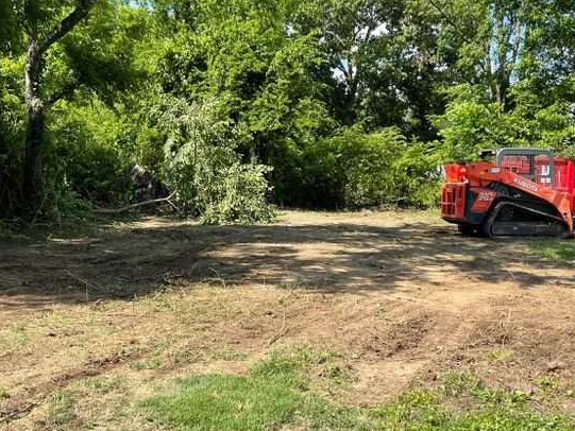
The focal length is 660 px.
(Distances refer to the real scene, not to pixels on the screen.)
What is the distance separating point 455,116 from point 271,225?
1179 cm

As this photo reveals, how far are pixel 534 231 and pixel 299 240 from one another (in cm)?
537

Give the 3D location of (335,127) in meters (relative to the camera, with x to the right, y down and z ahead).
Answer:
(2.01, -3.78, 28.68)

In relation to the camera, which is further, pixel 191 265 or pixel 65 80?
pixel 65 80

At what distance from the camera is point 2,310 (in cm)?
720

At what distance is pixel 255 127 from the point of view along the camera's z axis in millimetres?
23988

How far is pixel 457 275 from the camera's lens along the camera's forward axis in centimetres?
1026

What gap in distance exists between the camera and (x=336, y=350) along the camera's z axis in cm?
610

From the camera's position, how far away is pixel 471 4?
92.5 ft

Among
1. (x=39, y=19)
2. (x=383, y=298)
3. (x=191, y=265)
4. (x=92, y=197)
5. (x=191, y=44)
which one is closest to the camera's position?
(x=383, y=298)

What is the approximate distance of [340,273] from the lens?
10230mm

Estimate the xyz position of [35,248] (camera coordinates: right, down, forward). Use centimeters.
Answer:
(-474, 63, 1197)

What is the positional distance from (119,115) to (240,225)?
727 centimetres

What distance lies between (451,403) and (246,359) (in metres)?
1.79

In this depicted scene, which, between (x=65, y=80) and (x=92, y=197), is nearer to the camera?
(x=65, y=80)

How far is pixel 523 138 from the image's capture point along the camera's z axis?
26.2m

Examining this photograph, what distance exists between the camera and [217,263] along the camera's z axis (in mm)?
10741

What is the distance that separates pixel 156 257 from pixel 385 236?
6.63 m

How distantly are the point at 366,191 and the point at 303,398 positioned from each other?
2148cm

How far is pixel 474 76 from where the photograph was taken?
100ft

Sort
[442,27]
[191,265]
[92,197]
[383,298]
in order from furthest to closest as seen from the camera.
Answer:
[442,27], [92,197], [191,265], [383,298]

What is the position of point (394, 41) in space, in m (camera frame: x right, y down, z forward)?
(5.53, -9.07, 35.08)

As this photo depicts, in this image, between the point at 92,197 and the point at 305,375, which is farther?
the point at 92,197
